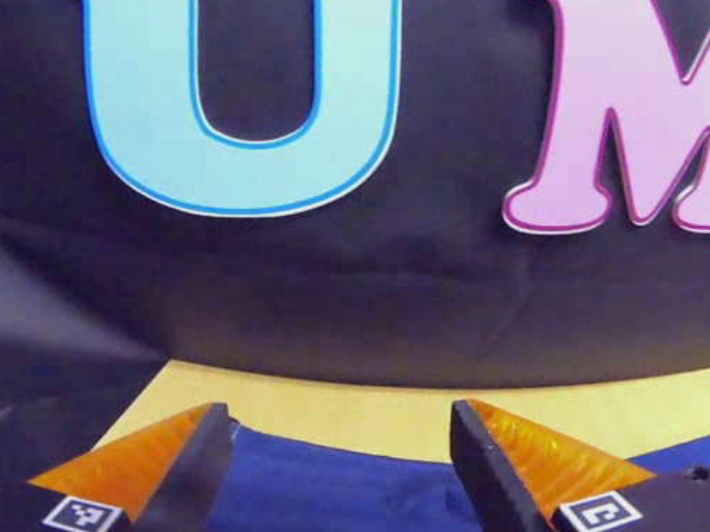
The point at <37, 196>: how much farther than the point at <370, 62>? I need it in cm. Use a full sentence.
How much farther the point at <37, 196> is than the point at <370, 62> from the camera: 10.2 cm.
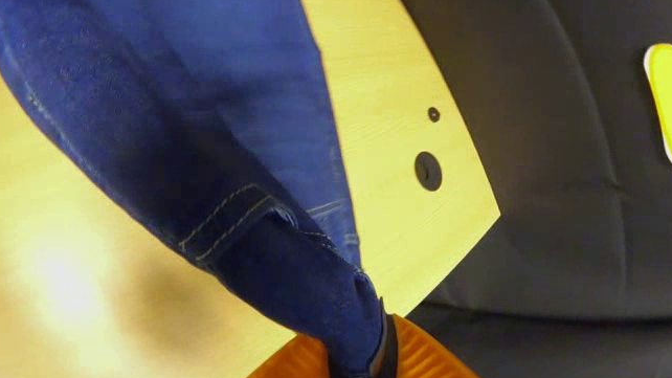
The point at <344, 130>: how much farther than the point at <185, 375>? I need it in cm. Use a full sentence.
How much farther the point at <344, 130> is than the point at <185, 375> from the camera: 14.2 cm.
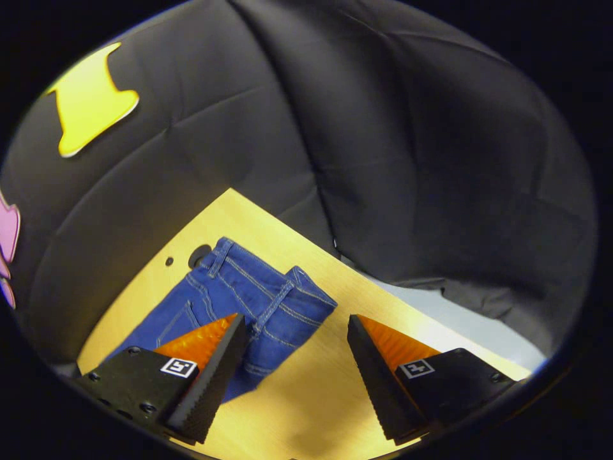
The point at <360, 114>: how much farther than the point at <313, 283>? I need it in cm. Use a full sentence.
How much farther the point at <360, 114> is than the point at <313, 283> from the camera: 15.6 cm.
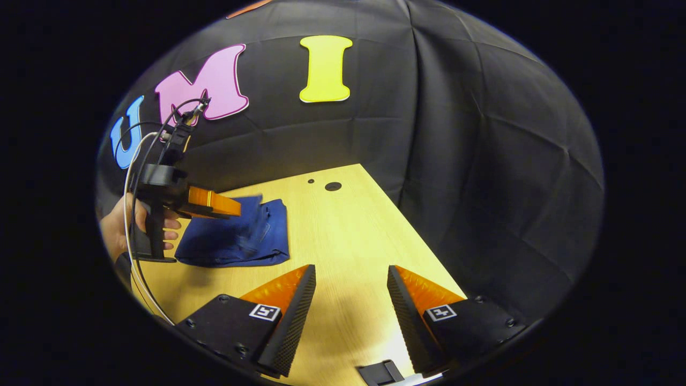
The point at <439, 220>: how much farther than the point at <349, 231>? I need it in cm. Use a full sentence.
How much farther the point at <439, 220> is than the point at <349, 231> from the camera: 28.7 cm.
